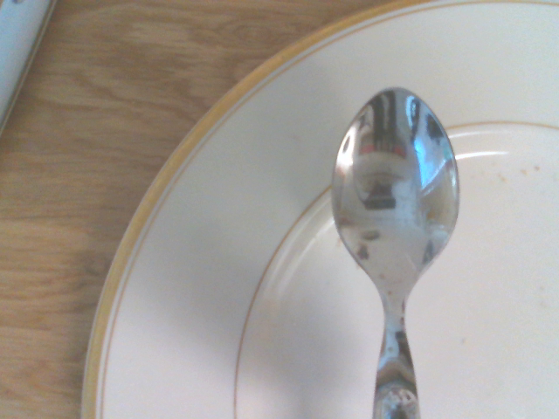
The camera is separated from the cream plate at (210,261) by 16.8 cm.
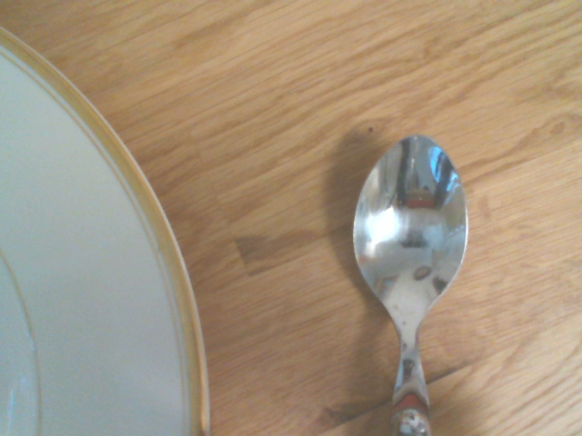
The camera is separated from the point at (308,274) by 16.8 cm.
